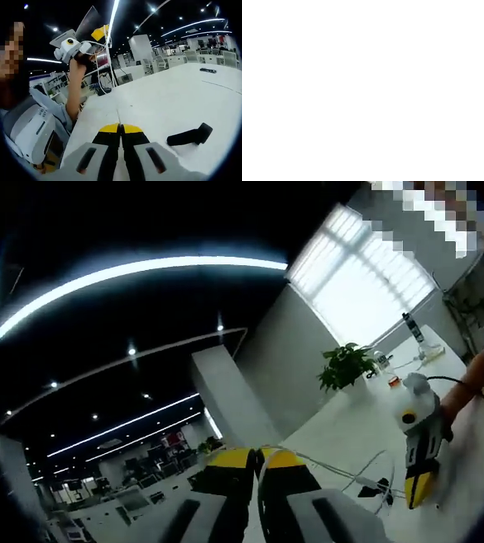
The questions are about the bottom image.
Input: depth of the potted plant at <346, 364>
Give it in m. No need to be exact. Digits only.
Output: 0.8
Input: What depth would a depth sensor at the camera report for the spot at pixel <162, 450>? Give it in m. No need to be exact. Digits only.
Output: 4.1
Input: nearer the camera? the spot at pixel <179, 488> or the spot at pixel <316, 266>
Output: spot at pixel <179, 488>
Input: Give the depth of the spot at pixel <298, 339> relative to the camera. Give it in m. No need to be exact. Digits only.
Output: 2.7
Input: Tell me the distance between the camera and the spot at pixel <314, 304>. Give it in m. No need to be exact. Digits only.
Output: 2.3
Input: Which one's further back, the spot at pixel <237, 386> or the spot at pixel <113, 447>?
Output: spot at pixel <113, 447>
Input: dist the spot at pixel <298, 339> to the potted plant at <346, 364>? Give it in m. No need to be exact. Digits only.
Output: 2.0
